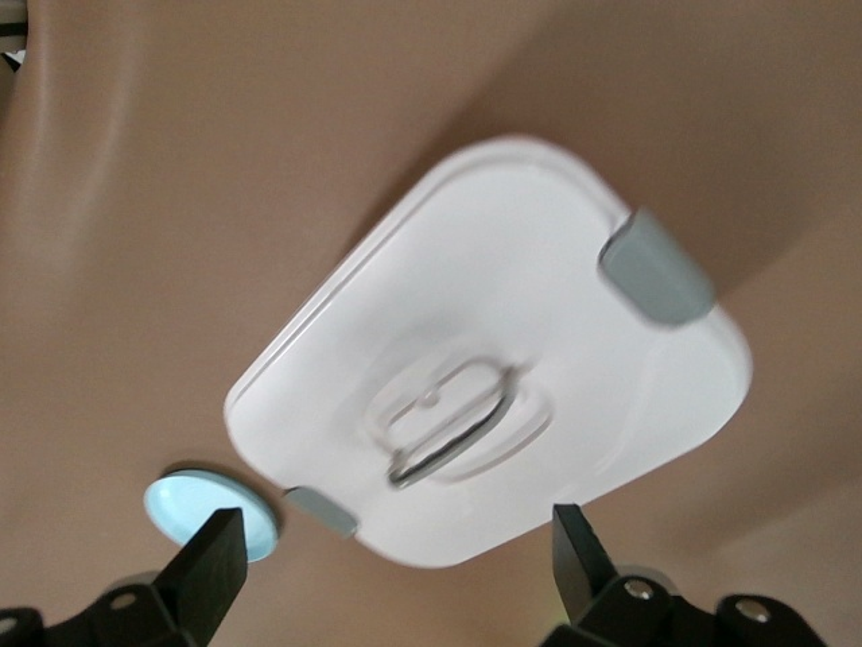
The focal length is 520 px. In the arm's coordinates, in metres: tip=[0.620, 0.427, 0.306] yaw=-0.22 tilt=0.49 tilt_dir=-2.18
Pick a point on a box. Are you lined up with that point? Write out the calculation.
Box: pixel (499, 351)
Going straight down, the gripper lands at: (466, 284)
Offset right in the image ≈ 0.021 m
Offset up in the image ≈ -0.044 m
Image right, in the arm's axes = (cos(yaw), sin(yaw)) = (cos(-0.22), sin(-0.22)) = (0.976, -0.218)
Image up, in the arm's axes = (-sin(yaw), cos(yaw)) = (0.218, 0.976)
Move = offset right · image right + offset up · image up = 0.021 · (0.976, -0.218) + (-0.044) · (0.218, 0.976) = (0.011, -0.048) m
Goal = tip + move = (0.620, 0.427) + (0.011, -0.048) = (0.631, 0.379) m
Distance to move = √(0.011² + (-0.048)²) = 0.049 m
Lined up (within 0.02 m)? 0.049 ≥ 0.02, so no
